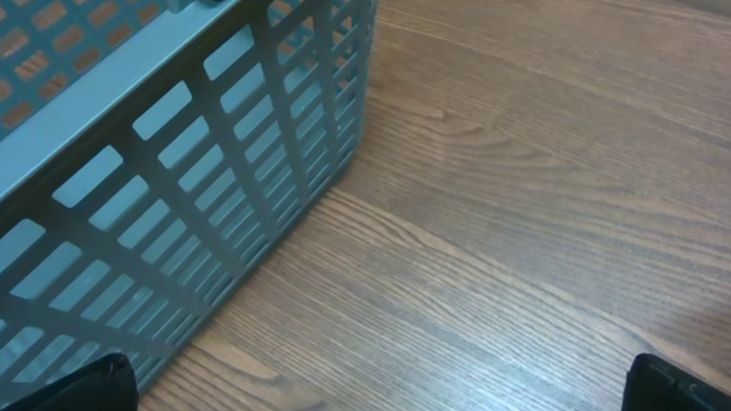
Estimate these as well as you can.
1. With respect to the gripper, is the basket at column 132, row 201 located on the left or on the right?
Left.
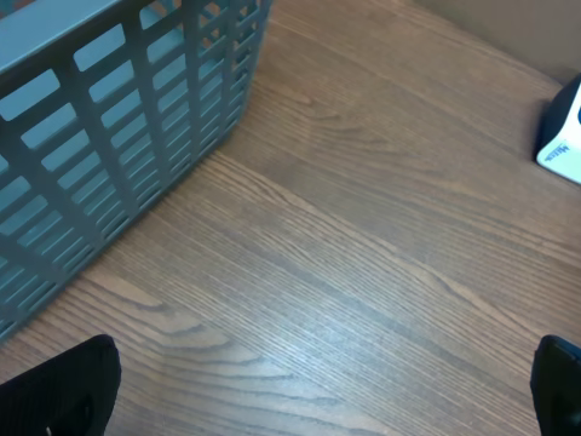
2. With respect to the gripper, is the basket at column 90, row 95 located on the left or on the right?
Left.
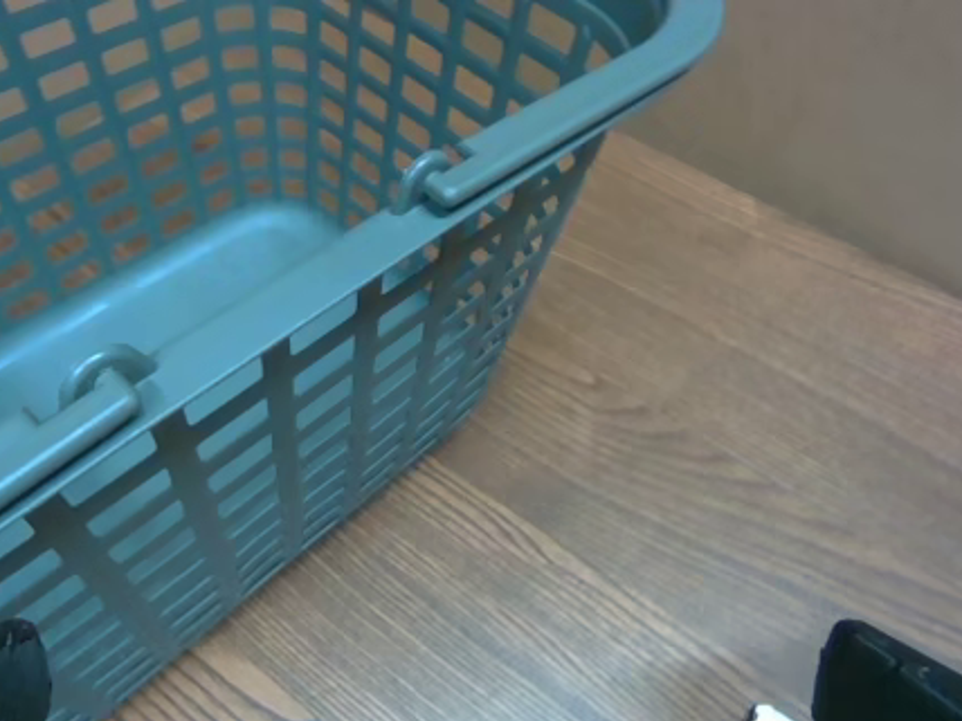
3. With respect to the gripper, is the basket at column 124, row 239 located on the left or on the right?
Left.
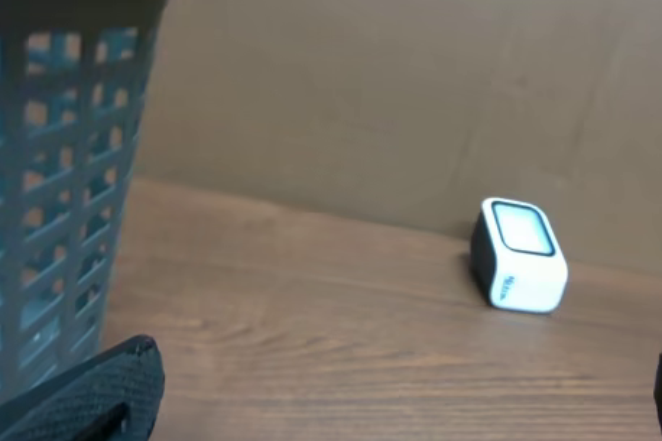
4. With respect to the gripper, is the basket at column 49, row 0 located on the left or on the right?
Left.
